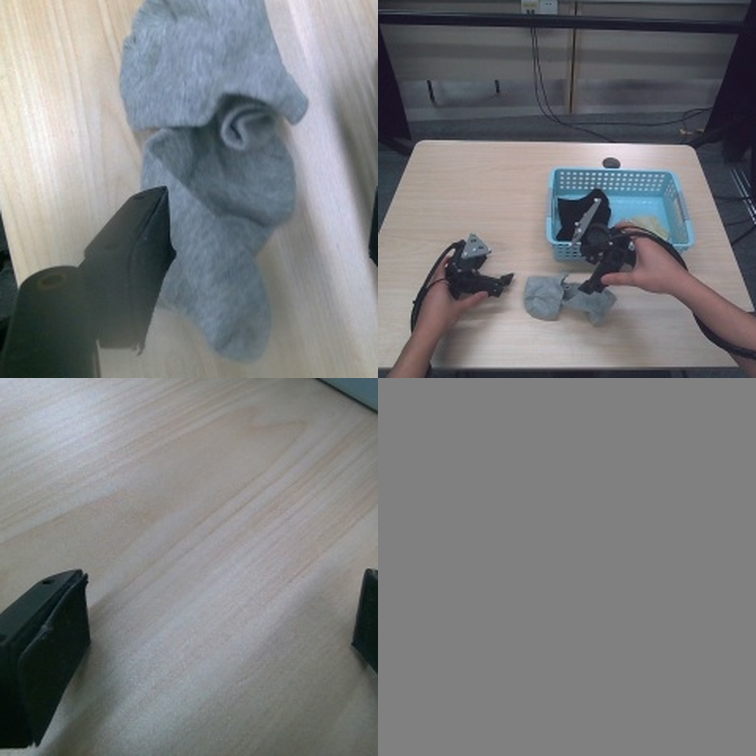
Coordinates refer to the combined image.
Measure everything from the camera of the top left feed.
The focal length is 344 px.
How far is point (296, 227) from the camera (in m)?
0.174
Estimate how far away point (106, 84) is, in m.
0.183
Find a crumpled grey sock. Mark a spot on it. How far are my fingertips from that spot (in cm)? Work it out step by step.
Where the fingertips would meet: at (267, 208), depth ≈ 11.2 cm
Crumpled grey sock: at (222, 158), depth ≈ 16.8 cm
Ahead = object depth − fingertip depth = 16.8 − 11.2 = 5.6 cm
Right of the fingertips ≈ -1.7 cm
Down from the fingertips ≈ -2.1 cm
Straight-line distance = √(ahead² + right² + down²) = √(5.6² + (-1.7)² + (-2.1)²) = 6.2 cm
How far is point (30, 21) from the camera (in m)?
0.187
